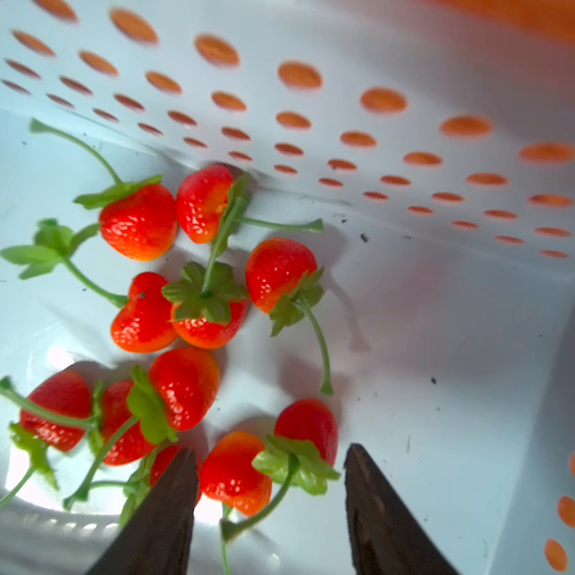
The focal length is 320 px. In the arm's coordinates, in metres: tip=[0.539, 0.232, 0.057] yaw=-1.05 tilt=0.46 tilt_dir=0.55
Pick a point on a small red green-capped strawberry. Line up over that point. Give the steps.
Small red green-capped strawberry: pixel (232, 484)
Spot straight below the gripper: (276, 435)
Offset right in the image ≈ -0.015 m
Offset up in the image ≈ -0.017 m
Image right, in the arm's axes = (cos(yaw), sin(yaw)) = (cos(-1.05), sin(-1.05)) = (0.498, -0.867)
Image up, in the arm's axes = (-sin(yaw), cos(yaw)) = (0.867, 0.498)
Move = offset right × image right + offset up × image up = -0.015 × (0.498, -0.867) + (-0.017) × (0.867, 0.498) = (-0.022, 0.005) m
Goal = tip + move = (0.539, 0.232) + (-0.022, 0.005) = (0.517, 0.237) m
Length of the move = √((-0.022)² + 0.005²) = 0.023 m
Lined up before moving (within 0.02 m)? 0.023 ≥ 0.02, so no
